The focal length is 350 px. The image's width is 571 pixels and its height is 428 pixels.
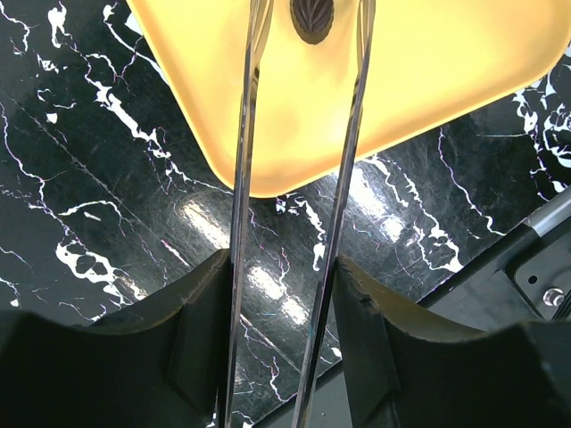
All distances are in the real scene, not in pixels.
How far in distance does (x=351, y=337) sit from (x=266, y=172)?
0.446 feet

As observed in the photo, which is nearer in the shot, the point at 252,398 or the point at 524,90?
the point at 524,90

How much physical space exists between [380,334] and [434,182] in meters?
0.178

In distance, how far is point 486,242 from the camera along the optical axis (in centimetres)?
23.9

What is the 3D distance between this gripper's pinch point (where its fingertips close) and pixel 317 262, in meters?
0.095

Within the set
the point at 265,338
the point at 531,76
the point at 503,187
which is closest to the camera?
the point at 531,76

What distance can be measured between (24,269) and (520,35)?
0.351 meters

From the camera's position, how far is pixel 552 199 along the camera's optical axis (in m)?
0.231

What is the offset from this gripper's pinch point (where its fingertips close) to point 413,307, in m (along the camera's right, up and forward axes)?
(0.034, -0.004, -0.060)

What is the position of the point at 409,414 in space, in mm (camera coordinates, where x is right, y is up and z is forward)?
(23, -36, 64)

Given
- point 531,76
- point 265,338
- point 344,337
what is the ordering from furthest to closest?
point 265,338, point 531,76, point 344,337

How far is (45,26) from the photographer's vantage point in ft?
0.651

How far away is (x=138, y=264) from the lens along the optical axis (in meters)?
0.239

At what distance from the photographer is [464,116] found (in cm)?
21.6

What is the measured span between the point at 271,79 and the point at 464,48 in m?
0.114

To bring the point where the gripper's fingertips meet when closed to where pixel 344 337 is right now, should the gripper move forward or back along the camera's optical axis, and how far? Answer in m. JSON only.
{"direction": "back", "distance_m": 0.035}

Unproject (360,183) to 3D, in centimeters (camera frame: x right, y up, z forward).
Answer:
(4.8, 2.2, 22.6)

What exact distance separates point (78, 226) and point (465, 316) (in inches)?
10.98

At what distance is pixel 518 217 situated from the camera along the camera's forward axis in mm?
235

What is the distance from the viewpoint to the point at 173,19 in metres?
0.195

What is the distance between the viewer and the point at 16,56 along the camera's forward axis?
20.3 centimetres

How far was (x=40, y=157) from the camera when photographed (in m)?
0.218

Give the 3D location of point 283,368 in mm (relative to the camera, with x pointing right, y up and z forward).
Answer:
(-3, -116, 265)

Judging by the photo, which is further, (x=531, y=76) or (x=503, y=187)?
(x=503, y=187)

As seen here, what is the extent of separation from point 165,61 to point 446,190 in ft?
0.625

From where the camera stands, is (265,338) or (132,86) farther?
(265,338)

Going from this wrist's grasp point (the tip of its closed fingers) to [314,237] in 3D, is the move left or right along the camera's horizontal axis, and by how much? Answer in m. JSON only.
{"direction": "right", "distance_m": 0.021}
